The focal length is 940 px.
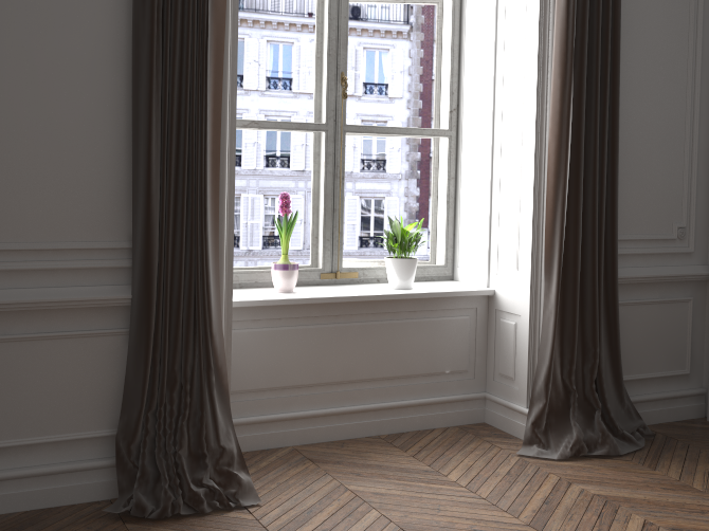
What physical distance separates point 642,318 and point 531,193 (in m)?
0.96

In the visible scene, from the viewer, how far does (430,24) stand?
7.76m

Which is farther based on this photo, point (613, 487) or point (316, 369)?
point (316, 369)

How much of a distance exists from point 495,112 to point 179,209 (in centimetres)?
184

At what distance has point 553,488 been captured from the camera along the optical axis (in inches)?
153

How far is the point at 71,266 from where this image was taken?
3.53m

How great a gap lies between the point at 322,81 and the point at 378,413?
169 cm

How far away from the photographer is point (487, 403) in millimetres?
4820

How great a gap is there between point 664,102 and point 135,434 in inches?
120

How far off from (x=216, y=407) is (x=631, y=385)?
2263 millimetres

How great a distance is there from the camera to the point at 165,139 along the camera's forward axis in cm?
355

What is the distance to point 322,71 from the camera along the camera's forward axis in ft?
15.6

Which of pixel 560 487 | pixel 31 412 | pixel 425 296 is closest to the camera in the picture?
pixel 31 412

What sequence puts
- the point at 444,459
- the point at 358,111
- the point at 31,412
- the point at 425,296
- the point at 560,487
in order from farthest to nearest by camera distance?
the point at 358,111, the point at 425,296, the point at 444,459, the point at 560,487, the point at 31,412

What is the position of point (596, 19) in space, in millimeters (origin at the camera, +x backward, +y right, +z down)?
(-4305, 1140, -1159)

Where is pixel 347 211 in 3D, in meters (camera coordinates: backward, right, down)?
(-7.80, -0.06, -0.46)

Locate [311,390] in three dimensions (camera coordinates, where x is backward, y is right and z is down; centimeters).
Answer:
(-442, -20, 58)

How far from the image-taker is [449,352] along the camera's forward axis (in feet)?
15.5

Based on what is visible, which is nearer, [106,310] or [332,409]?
[106,310]

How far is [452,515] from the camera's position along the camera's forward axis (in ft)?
11.7

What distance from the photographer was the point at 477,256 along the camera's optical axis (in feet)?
15.9

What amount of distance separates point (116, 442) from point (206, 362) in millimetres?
439

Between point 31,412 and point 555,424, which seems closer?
point 31,412
